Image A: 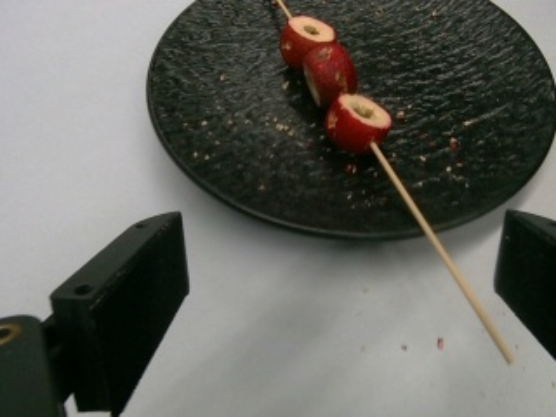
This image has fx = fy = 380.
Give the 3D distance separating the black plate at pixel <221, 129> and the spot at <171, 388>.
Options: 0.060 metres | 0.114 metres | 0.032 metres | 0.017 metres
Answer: 0.114 metres
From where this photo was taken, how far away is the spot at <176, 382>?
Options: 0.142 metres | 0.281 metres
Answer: 0.142 metres
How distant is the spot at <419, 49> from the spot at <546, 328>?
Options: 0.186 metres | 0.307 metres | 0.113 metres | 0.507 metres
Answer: 0.186 metres
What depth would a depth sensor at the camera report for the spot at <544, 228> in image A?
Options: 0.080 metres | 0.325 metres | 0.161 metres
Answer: 0.080 metres
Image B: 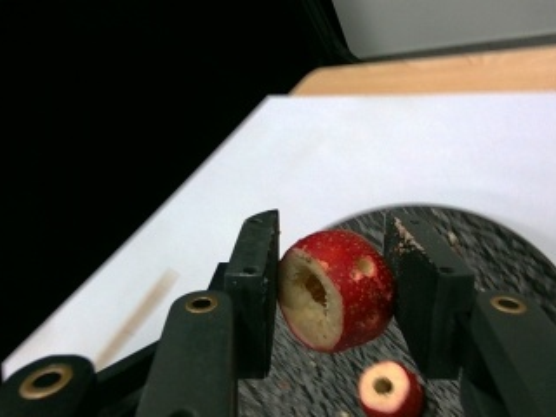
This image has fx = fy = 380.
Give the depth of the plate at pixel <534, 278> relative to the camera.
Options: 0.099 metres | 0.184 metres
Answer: 0.184 metres
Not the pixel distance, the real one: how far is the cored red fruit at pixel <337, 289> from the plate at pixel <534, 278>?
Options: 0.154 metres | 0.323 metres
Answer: 0.154 metres
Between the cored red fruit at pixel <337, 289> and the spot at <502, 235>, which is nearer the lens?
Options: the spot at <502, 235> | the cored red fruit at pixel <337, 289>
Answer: the cored red fruit at pixel <337, 289>
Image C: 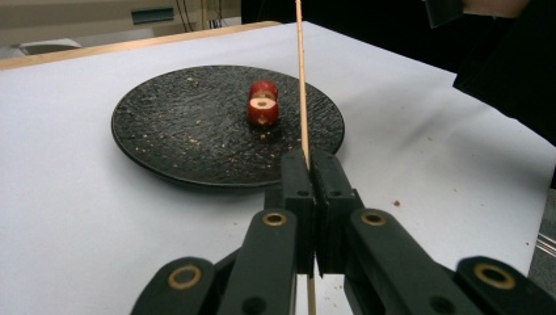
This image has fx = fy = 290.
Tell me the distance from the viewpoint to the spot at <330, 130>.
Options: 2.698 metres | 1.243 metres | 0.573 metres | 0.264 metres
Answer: 0.264 metres
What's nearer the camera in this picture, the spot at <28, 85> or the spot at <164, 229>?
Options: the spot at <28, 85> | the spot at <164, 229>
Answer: the spot at <164, 229>
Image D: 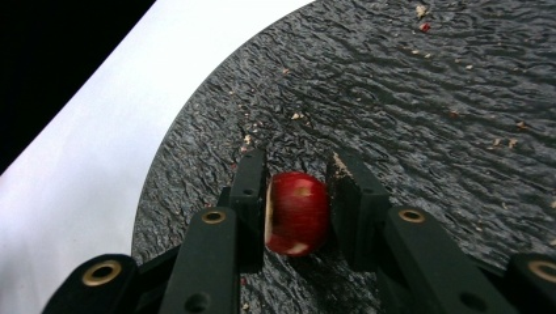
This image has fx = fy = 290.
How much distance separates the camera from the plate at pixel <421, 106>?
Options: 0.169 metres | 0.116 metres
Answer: 0.116 metres
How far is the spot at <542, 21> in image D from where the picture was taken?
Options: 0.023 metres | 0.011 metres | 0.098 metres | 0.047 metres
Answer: 0.098 metres
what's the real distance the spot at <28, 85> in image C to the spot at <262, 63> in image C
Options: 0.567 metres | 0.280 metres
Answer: 0.280 metres
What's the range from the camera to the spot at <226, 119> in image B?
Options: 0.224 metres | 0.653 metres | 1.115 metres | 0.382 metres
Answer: 1.115 metres
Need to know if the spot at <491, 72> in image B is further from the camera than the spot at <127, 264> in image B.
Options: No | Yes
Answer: No
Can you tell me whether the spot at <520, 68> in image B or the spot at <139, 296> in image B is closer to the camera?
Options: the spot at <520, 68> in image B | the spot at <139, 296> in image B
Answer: the spot at <520, 68> in image B
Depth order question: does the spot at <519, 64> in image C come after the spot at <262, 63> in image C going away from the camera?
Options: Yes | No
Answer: No
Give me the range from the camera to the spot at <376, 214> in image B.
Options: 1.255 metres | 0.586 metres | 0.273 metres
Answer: 0.273 metres
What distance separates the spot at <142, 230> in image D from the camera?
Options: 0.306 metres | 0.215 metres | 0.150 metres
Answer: 0.150 metres
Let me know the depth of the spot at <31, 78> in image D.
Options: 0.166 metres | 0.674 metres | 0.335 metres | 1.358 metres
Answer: 0.674 metres
